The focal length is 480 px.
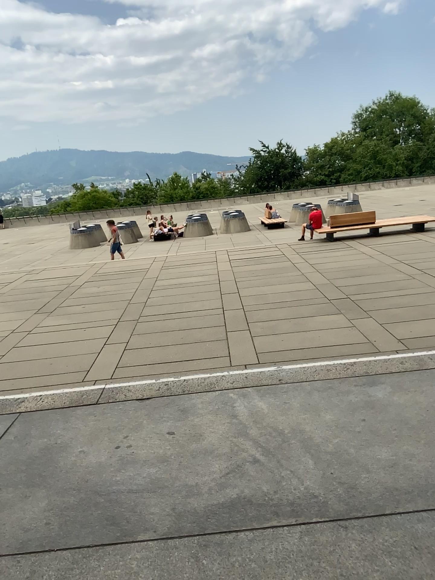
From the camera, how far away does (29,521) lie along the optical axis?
7.14ft

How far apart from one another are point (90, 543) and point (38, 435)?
44.6 inches

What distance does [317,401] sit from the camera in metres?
3.04

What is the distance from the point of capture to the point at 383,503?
2.06 m

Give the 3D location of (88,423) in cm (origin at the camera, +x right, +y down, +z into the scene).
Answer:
(-82, 86, 304)

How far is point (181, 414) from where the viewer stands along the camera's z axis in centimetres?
306

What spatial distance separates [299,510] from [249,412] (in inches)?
37.3

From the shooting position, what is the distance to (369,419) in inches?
109

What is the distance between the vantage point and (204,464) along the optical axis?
2.48 m

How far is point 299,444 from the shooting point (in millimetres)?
2574

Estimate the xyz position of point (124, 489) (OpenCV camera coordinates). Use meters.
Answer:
(-0.46, 0.98, 2.34)

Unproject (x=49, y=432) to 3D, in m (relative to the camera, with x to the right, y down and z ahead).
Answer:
(-1.04, 0.89, 2.97)

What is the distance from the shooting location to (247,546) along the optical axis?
190 centimetres

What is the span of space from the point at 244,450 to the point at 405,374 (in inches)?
56.7

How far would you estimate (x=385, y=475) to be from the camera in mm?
2234
